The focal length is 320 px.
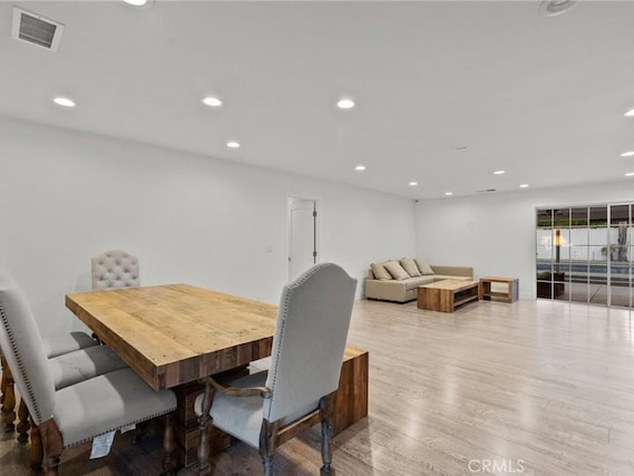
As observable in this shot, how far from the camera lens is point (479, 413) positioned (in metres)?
2.33

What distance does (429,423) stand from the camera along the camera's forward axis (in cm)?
221

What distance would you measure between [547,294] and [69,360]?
325 inches

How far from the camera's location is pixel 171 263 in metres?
4.11

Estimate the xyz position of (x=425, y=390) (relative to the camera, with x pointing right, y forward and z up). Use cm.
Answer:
(91, 269, -128)

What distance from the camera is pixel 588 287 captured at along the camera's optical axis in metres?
6.41

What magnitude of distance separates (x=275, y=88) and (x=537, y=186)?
21.4 ft

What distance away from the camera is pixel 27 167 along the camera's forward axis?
3.16 m

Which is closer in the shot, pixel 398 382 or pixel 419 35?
pixel 419 35

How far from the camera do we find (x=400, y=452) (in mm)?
1911

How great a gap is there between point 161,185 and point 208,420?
3306 millimetres

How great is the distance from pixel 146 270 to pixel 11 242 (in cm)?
123

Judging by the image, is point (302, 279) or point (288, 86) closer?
point (302, 279)

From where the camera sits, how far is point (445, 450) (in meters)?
1.92

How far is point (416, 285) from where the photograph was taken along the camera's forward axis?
6.79 m

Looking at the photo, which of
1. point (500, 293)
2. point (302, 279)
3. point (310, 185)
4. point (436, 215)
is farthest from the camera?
point (436, 215)

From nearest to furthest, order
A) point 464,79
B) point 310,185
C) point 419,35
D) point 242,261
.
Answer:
point 419,35
point 464,79
point 242,261
point 310,185

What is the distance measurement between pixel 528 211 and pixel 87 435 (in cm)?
822

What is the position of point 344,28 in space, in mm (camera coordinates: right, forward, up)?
(150, 1730, 1125)

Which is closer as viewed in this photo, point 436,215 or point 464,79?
point 464,79

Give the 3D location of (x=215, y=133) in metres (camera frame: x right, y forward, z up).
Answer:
(-1.09, 3.50, 1.13)

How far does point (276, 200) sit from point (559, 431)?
440 centimetres

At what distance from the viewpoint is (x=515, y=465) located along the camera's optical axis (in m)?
1.78
